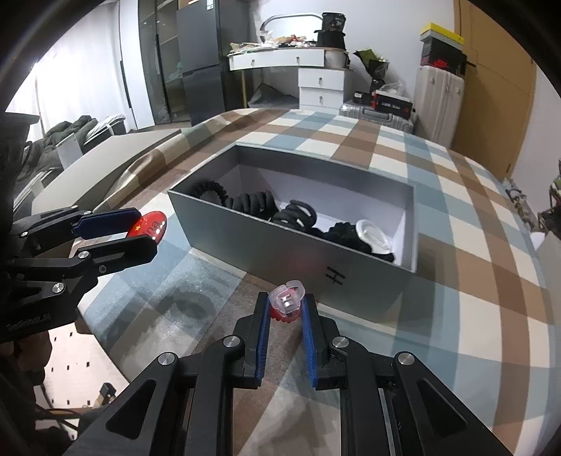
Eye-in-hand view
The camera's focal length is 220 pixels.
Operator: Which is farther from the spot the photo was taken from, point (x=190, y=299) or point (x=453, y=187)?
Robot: Point (x=453, y=187)
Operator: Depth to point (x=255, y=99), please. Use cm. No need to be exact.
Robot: 162cm
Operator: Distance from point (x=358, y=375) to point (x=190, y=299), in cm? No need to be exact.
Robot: 14cm
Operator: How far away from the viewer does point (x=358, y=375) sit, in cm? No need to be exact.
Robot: 6cm
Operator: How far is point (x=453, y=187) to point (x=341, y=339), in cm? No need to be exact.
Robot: 36cm
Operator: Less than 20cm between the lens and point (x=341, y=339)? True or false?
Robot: True
